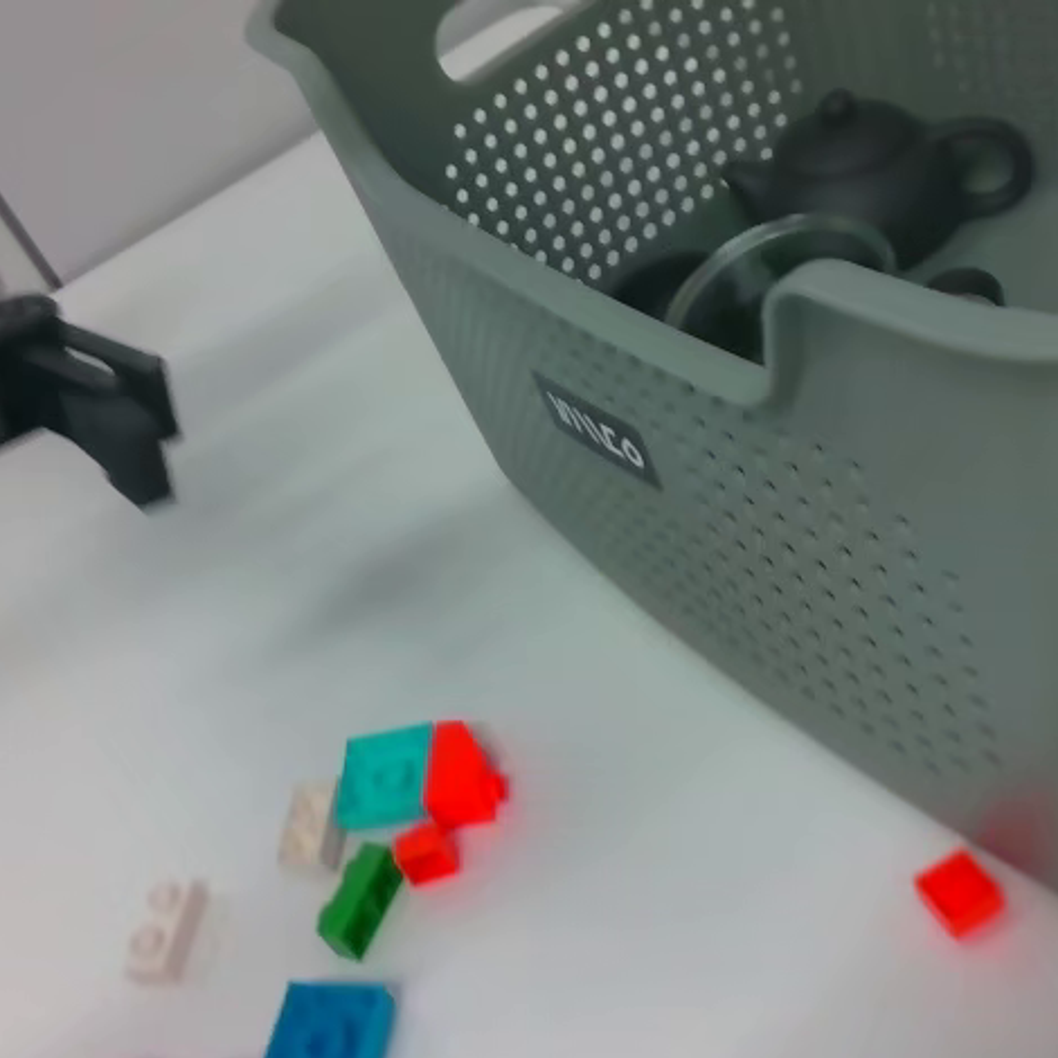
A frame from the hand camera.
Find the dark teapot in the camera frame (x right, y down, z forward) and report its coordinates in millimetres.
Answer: (123, -150, 530)
